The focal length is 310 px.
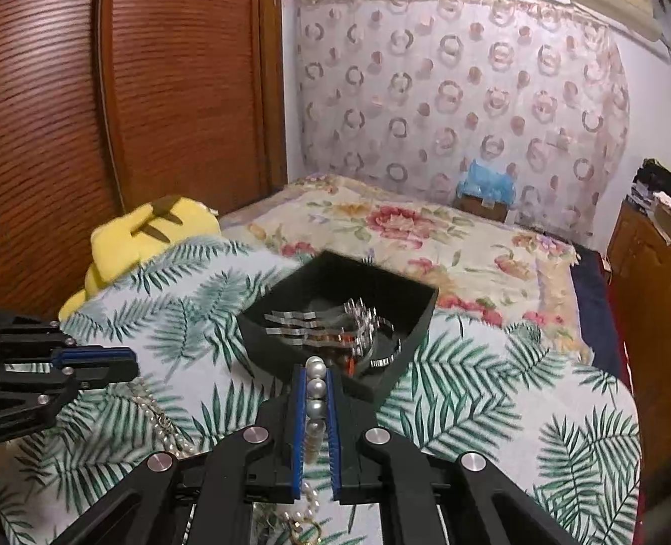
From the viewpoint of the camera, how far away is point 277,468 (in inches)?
2.63

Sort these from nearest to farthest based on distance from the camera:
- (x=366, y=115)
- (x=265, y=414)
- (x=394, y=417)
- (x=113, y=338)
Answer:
(x=265, y=414)
(x=394, y=417)
(x=113, y=338)
(x=366, y=115)

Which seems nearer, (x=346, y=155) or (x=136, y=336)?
(x=136, y=336)

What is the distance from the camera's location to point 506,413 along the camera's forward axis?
220mm

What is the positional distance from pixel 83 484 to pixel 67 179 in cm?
85.9

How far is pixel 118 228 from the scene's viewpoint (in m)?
0.597

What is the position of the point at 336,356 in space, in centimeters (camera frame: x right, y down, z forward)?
(0.1, 7.0, 25.3)

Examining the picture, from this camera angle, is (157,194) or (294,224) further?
(294,224)

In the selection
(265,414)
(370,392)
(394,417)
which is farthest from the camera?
(394,417)

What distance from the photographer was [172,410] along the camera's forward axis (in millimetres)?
220

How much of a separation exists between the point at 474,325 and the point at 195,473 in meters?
0.303

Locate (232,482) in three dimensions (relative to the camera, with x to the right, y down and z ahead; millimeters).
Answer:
(-23, 48, 56)

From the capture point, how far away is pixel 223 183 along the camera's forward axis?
3.891 feet

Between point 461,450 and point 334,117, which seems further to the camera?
point 334,117

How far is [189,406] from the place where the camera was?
22.5 cm

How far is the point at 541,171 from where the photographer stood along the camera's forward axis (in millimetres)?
1591

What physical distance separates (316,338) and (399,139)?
201.6cm

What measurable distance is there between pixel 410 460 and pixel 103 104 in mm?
1030

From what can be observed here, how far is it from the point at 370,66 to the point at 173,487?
227.0cm

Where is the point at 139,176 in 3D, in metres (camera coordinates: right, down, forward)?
(-0.619, -0.325, 0.813)

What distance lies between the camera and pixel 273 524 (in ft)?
0.490

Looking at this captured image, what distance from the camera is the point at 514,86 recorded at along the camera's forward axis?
1.421 m

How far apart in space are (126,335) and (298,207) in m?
0.990
